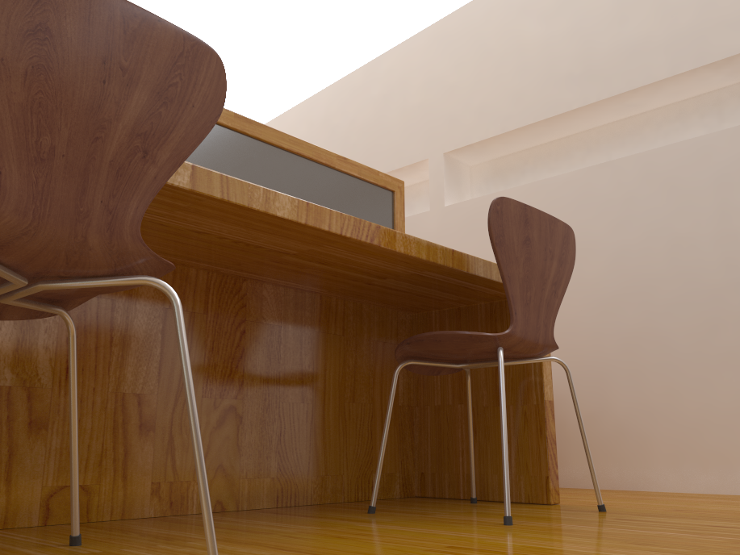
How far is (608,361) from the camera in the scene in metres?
2.62

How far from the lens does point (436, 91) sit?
11.2 feet

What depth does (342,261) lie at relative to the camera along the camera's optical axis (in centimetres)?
164

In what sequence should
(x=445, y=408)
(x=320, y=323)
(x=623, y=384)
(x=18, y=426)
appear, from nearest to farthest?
(x=18, y=426), (x=320, y=323), (x=445, y=408), (x=623, y=384)

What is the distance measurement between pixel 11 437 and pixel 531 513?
1106 mm

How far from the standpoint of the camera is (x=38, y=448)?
1.37 metres

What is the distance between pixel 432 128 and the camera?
11.1 ft

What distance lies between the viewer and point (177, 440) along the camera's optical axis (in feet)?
5.23

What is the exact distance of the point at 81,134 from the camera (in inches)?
32.7

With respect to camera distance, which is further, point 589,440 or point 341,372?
point 589,440

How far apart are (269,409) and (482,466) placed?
0.64 m

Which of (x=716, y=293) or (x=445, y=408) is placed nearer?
(x=445, y=408)

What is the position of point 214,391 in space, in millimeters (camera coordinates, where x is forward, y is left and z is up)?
(1685, 367, -269)

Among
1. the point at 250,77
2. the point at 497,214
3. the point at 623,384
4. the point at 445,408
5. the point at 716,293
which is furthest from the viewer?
the point at 250,77

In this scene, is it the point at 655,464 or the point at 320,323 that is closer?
the point at 320,323

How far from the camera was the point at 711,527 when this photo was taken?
1351 mm

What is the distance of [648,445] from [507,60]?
172cm

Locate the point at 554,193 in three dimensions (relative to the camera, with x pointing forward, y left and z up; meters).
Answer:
(2.88, -0.74, 0.34)

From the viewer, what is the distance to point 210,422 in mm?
1663

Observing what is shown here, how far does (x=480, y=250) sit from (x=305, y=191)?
1209 millimetres

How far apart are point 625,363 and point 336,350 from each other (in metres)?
1.16

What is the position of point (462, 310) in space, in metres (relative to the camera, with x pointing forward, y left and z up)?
(2.15, -0.28, -0.10)

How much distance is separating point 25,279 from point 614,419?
220 centimetres
